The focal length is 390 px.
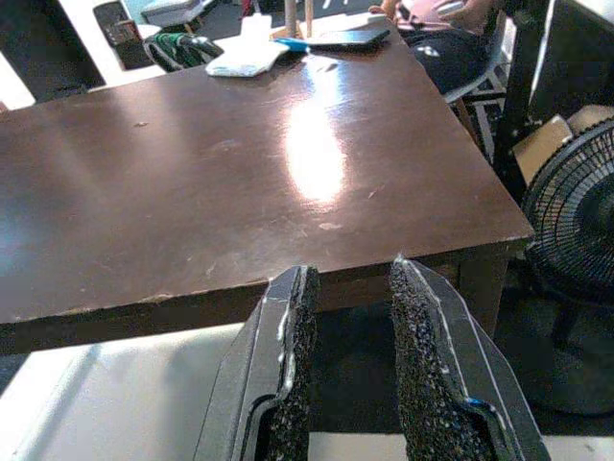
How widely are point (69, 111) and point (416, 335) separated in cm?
96.0

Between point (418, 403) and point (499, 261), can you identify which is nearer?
point (418, 403)

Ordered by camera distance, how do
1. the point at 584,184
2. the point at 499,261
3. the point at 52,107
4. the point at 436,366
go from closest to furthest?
the point at 436,366 < the point at 499,261 < the point at 584,184 < the point at 52,107

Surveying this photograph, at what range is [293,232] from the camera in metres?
0.371

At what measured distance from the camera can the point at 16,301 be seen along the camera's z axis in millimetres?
389

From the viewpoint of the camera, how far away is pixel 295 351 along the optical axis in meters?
0.077

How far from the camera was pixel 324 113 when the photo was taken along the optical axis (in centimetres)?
54.6

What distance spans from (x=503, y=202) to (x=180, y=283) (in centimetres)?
29.4

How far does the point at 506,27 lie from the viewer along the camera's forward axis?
1004 mm

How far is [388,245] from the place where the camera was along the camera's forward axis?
334mm

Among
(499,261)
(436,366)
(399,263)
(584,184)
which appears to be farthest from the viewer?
(584,184)

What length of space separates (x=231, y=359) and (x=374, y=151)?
0.399m

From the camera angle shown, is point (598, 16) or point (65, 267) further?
point (598, 16)

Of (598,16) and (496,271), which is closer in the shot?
(496,271)

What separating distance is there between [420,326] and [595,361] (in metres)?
0.982

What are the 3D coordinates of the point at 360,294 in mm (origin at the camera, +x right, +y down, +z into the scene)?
(44, 57, 348)

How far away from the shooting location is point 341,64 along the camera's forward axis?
66.9cm

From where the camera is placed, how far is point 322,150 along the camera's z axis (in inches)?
18.61

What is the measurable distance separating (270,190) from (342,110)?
18.4cm

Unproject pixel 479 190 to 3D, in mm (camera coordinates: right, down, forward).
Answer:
(155, -36, 359)

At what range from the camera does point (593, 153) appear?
570mm

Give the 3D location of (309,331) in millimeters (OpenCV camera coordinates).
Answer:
(0, 25, 98)

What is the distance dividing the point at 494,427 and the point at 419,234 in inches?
11.15
